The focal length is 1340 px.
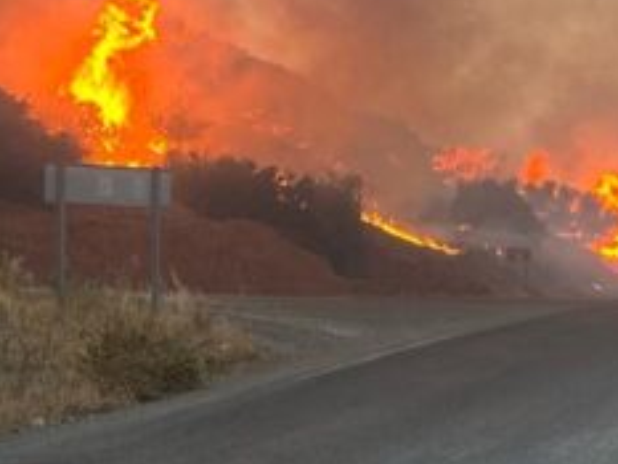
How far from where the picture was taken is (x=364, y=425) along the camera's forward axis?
11522 mm

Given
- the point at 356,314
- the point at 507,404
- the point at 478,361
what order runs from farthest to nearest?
the point at 356,314, the point at 478,361, the point at 507,404

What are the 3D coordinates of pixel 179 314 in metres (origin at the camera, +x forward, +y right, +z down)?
(16.99, -1.62, 1.04)

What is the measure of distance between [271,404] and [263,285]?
1026 inches

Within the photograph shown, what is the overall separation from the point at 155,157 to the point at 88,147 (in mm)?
4076

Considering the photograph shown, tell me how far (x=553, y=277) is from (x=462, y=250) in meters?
14.6

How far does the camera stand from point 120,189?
18818mm

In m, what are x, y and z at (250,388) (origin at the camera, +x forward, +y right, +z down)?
(14.60, -0.63, 1.71)

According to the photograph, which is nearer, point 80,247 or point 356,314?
point 356,314

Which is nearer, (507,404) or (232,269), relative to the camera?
(507,404)

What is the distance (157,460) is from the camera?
9.99m

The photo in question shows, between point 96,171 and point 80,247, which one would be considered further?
point 80,247

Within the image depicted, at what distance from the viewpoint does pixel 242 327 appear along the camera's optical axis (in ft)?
67.9

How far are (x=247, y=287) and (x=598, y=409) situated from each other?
26643mm

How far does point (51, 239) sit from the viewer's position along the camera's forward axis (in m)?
38.1

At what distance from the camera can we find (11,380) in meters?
13.7

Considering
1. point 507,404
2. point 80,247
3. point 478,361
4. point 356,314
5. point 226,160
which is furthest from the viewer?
point 226,160

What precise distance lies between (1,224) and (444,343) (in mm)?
21680

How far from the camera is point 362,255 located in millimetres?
48360

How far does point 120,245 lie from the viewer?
38.7 meters

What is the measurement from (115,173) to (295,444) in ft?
29.3

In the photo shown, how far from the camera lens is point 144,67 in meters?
53.2

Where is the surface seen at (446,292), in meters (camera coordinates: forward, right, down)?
(44.99, 4.68, 2.07)
